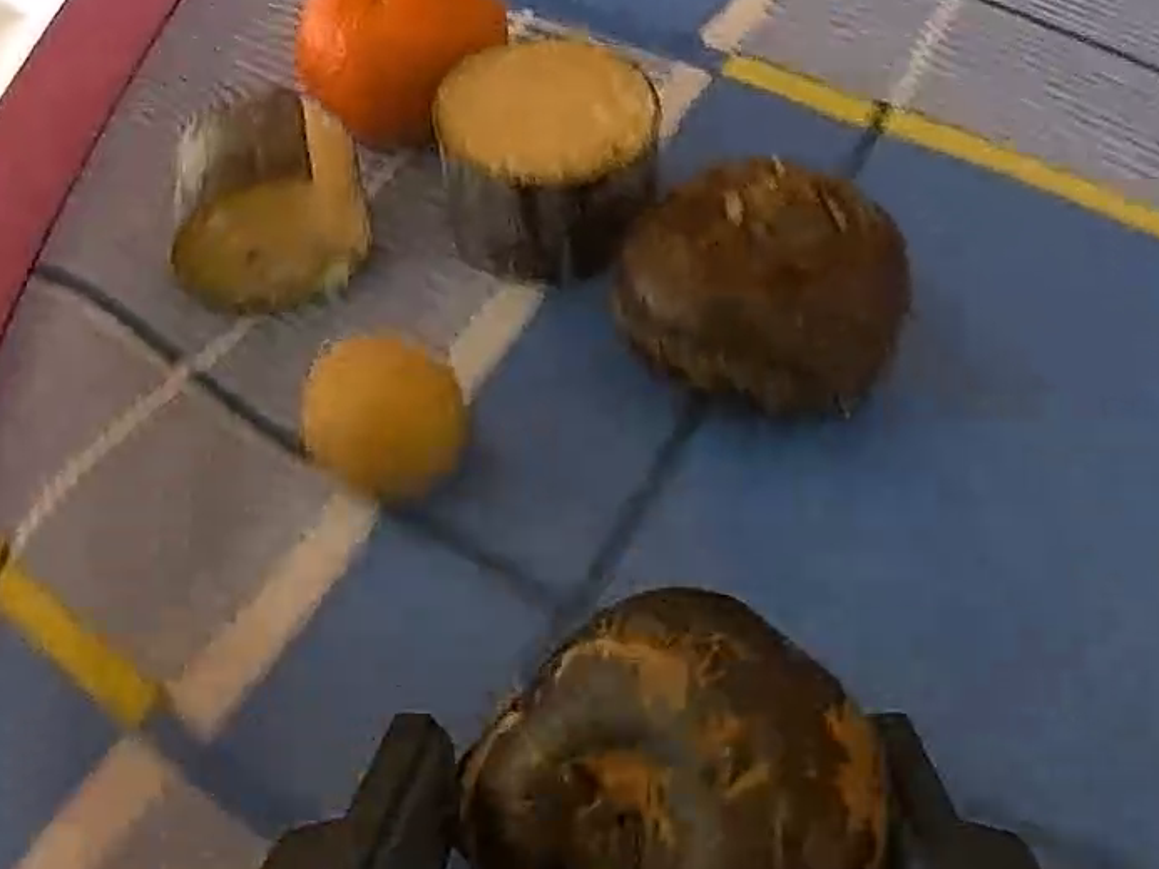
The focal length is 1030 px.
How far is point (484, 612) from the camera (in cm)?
14.1
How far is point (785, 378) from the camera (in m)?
0.139
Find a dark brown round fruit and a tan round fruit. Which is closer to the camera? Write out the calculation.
Dark brown round fruit: pixel (673, 816), depth ≈ 9.2 cm
Tan round fruit: pixel (385, 408), depth ≈ 13.8 cm
Depths: 9.2 < 13.8
Closer: dark brown round fruit
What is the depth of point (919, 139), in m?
0.178
